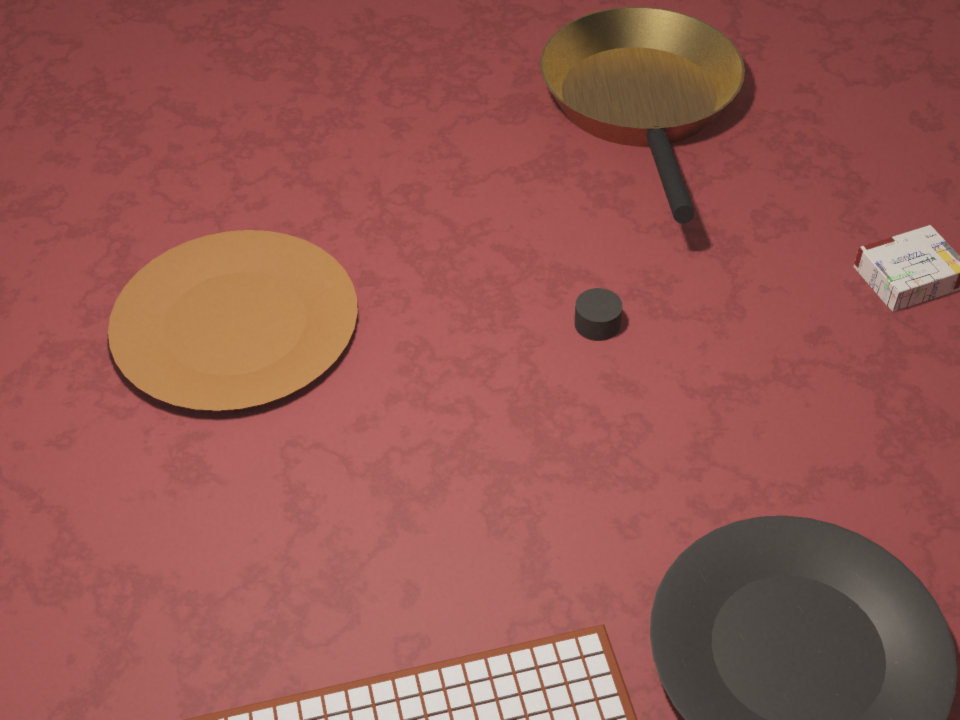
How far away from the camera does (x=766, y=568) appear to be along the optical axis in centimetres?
110.3

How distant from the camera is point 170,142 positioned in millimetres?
1504

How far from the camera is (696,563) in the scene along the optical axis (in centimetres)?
109.7

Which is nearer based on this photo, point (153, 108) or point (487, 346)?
point (487, 346)

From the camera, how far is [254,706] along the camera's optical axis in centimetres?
101.7

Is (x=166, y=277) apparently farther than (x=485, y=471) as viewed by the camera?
Yes

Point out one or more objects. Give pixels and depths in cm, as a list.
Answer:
- box [910, 267]: 130.9 cm
- pan [643, 82]: 156.1 cm

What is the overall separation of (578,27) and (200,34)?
48.2 centimetres

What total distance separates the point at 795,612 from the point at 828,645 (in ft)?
0.124

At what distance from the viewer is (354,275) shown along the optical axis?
1354 millimetres

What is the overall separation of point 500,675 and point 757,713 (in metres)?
0.205

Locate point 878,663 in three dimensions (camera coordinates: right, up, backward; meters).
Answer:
(0.323, -0.246, -1.045)

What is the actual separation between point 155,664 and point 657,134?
0.775m

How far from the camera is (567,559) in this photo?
1119 millimetres

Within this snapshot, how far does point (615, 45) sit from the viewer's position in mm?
1607

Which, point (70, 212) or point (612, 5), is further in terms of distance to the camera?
point (612, 5)

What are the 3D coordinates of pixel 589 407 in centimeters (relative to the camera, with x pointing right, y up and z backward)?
(10.5, -4.5, -123.1)

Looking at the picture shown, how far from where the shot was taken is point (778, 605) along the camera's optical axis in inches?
42.58
